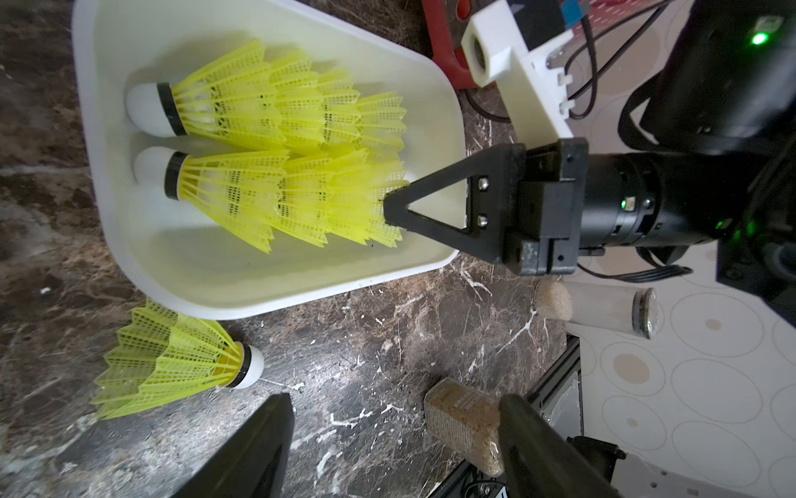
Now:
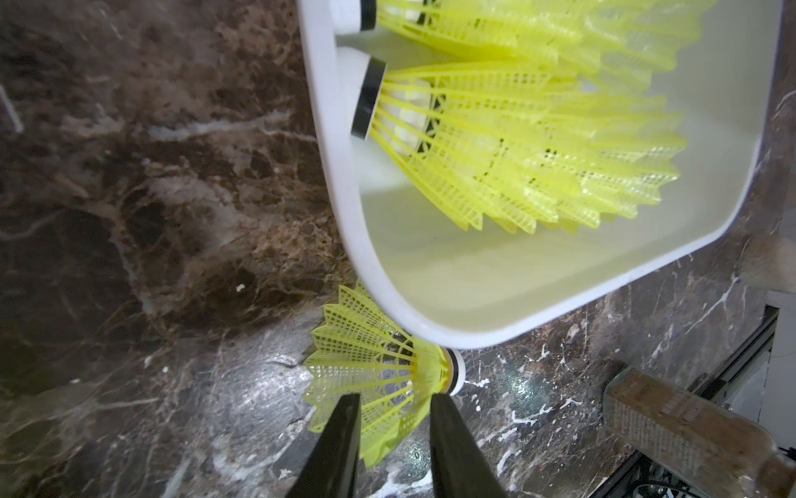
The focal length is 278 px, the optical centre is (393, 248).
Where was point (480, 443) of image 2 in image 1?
[297, 444]
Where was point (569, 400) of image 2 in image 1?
[389, 406]
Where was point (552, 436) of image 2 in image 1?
[374, 439]
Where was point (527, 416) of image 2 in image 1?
[347, 419]
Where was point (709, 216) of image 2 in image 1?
[442, 255]
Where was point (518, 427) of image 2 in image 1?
[337, 429]
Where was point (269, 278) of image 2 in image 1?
[77, 284]
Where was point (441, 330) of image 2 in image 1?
[178, 301]
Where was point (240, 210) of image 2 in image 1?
[55, 230]
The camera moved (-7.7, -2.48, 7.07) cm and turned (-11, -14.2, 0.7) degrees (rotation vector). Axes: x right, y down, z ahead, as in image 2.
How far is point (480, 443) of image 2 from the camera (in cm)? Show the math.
In image 1: (297, 444)
Lens distortion: small, but non-square pixels can throw off triangulation
Depth ≈ 19.5 cm
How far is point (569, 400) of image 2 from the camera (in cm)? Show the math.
In image 1: (389, 406)
Lens distortion: small, but non-square pixels can throw off triangulation
Depth ≈ 23.6 cm
